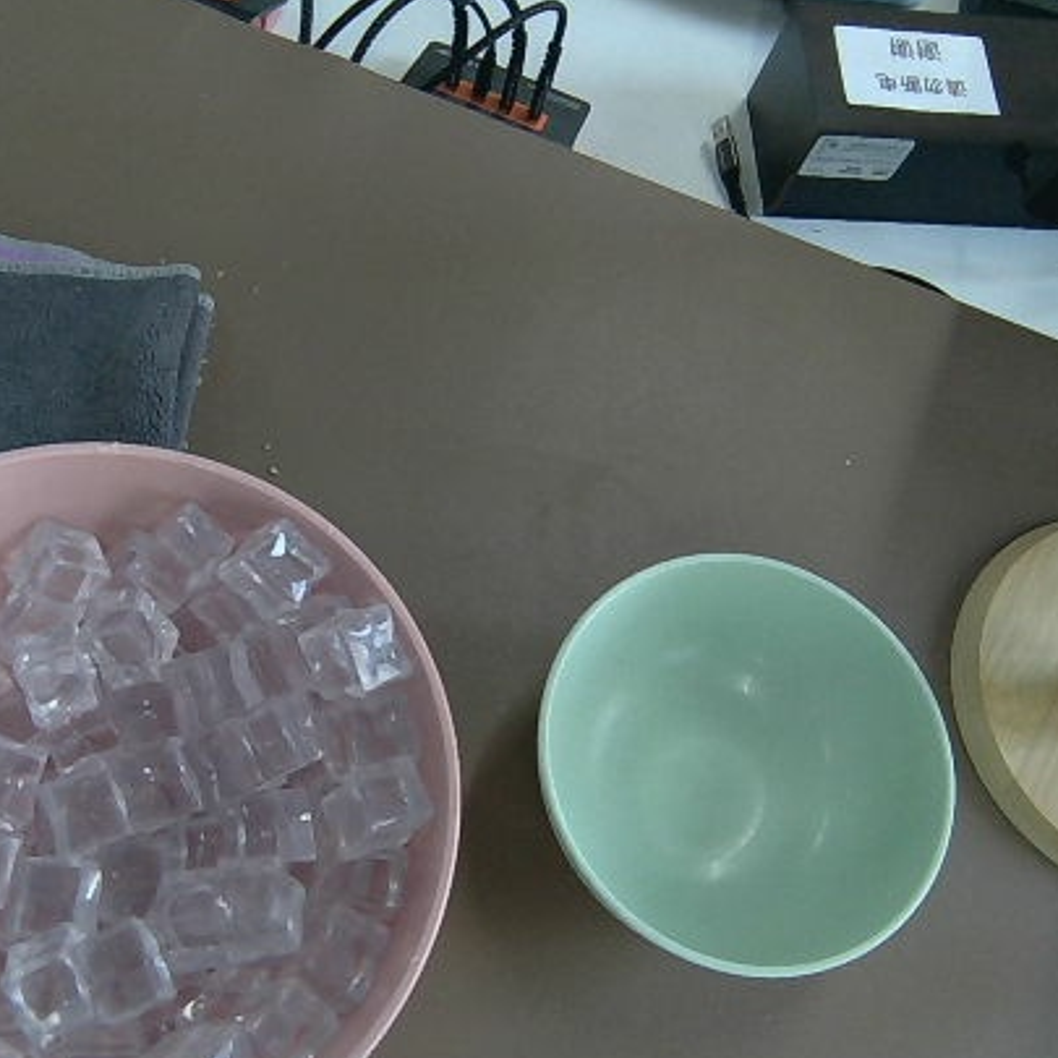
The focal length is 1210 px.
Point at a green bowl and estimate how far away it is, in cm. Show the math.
Location: (748, 753)
Endpoints: (745, 557), (745, 973)
Size in the image = 973 - 557 = 416 px
True size ≈ 13.2 cm
Depth = focal length * true size / size in the image = 1210 * 13.2 / 416 = 38.4 cm
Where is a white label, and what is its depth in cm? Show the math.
Location: (910, 71)
Endpoints: (839, 65), (990, 76)
Size in the image = sqrt((990 - 839)^2 + (76 - 65)^2) = 151 px
True size ≈ 8.0 cm
Depth = focal length * true size / size in the image = 1210 * 8.0 / 151 = 64.1 cm
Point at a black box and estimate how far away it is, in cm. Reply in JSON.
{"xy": [834, 158], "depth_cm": 60.5}
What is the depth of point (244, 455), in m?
0.46
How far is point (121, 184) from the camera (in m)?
0.49
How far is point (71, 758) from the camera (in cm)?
37.0
